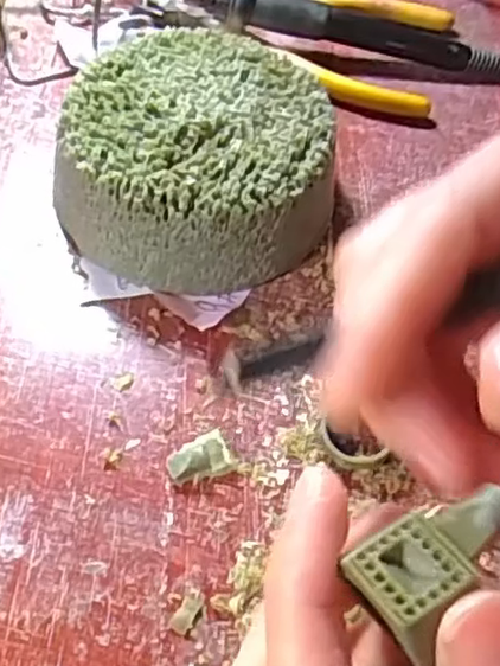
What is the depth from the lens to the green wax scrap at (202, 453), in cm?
24.6
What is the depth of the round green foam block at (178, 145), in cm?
29.7
